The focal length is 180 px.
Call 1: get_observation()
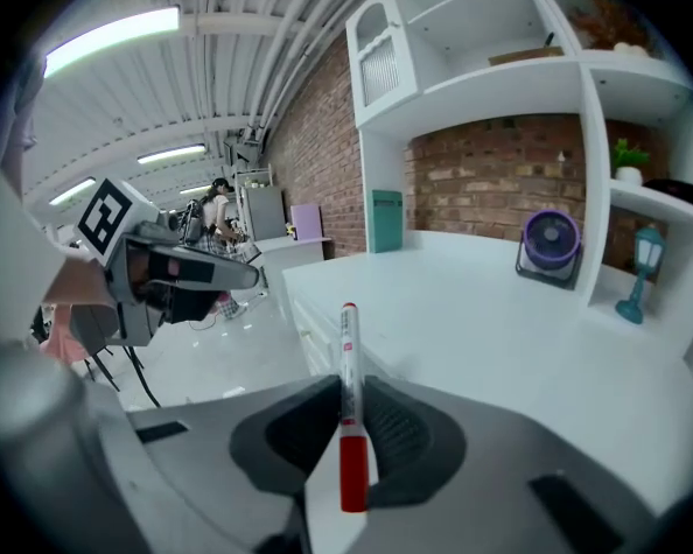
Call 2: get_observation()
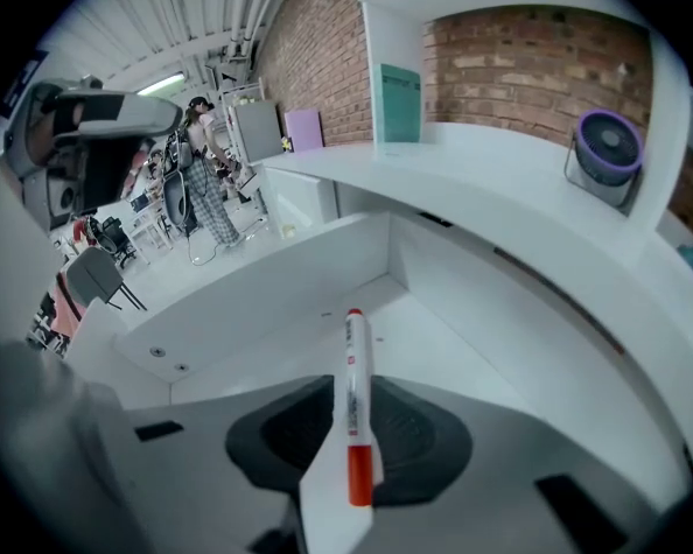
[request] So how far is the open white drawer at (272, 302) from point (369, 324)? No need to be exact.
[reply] distance from the open white drawer at (272, 302) to point (369, 324) is roughly 9 centimetres
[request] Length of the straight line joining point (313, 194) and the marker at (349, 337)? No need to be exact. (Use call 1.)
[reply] Point (313, 194) and the marker at (349, 337) are 187 centimetres apart.
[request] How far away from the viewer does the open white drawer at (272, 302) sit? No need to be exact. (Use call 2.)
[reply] The distance from the camera to the open white drawer at (272, 302) is 15 centimetres.
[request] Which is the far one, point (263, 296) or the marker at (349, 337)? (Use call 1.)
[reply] Of point (263, 296) and the marker at (349, 337), the more distant from the viewpoint is point (263, 296).
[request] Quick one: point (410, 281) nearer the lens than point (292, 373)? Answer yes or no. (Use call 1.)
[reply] yes
